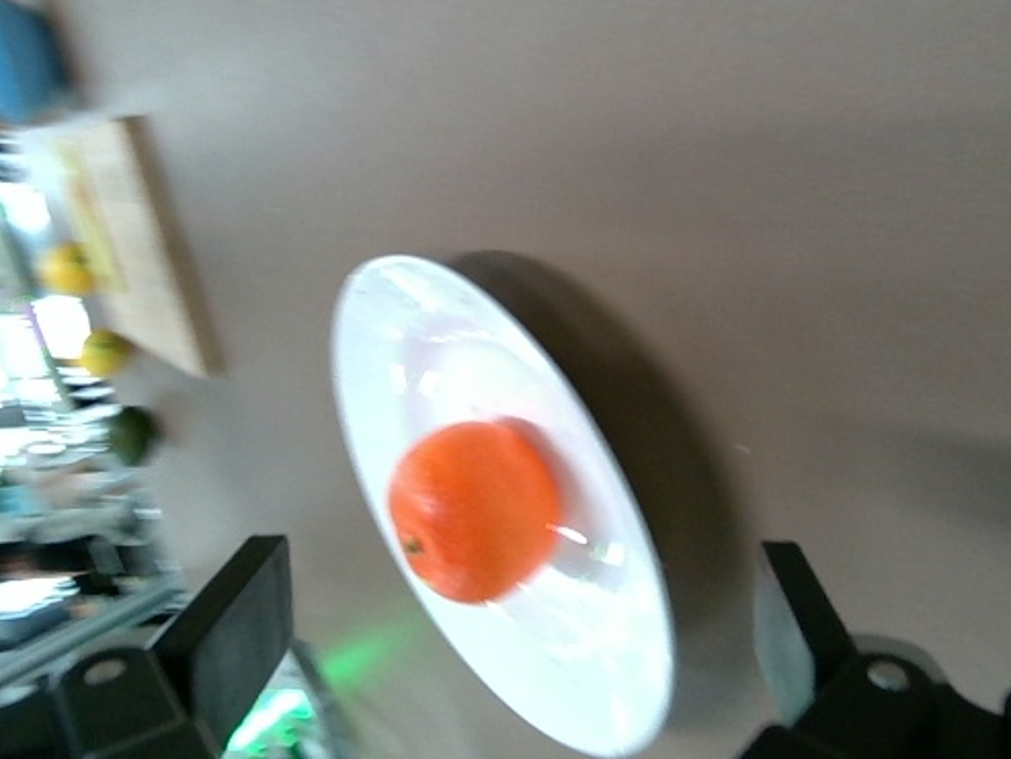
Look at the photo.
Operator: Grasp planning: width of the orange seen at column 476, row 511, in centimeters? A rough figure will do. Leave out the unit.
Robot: 6
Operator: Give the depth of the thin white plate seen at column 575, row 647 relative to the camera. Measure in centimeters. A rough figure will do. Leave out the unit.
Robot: 34
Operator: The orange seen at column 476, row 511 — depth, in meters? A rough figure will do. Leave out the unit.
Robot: 0.31
